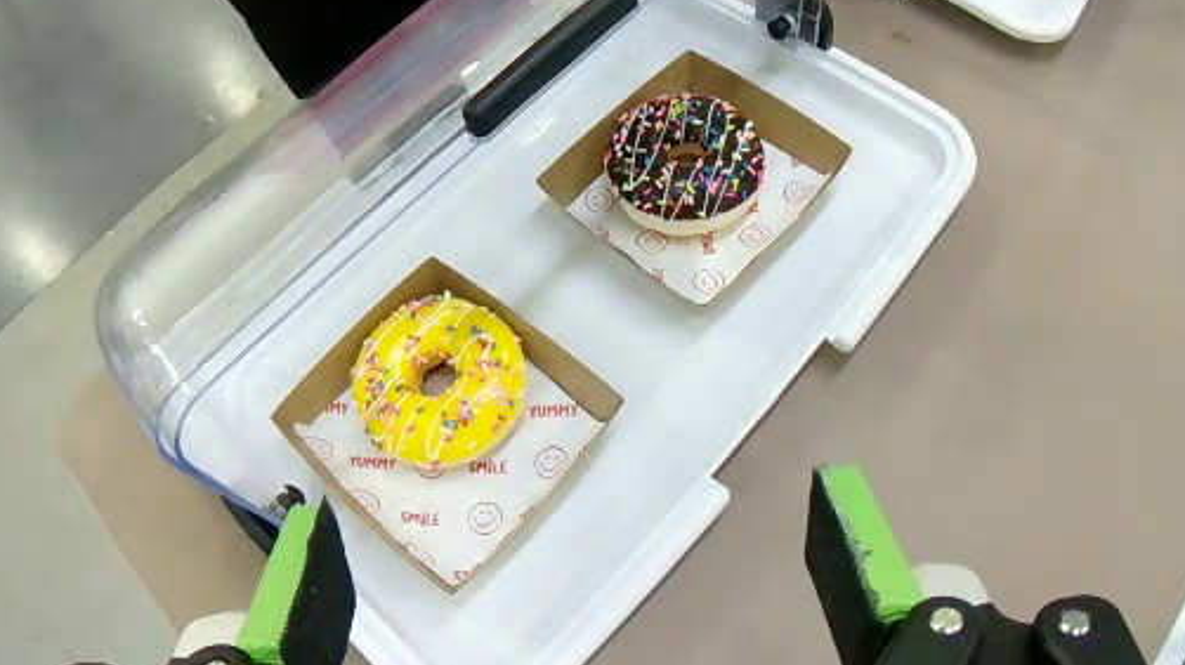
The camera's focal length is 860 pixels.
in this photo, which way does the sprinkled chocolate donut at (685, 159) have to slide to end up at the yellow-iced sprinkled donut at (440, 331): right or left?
left
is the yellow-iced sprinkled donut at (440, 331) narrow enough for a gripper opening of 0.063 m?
no
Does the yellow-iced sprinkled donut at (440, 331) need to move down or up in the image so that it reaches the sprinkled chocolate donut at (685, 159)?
up
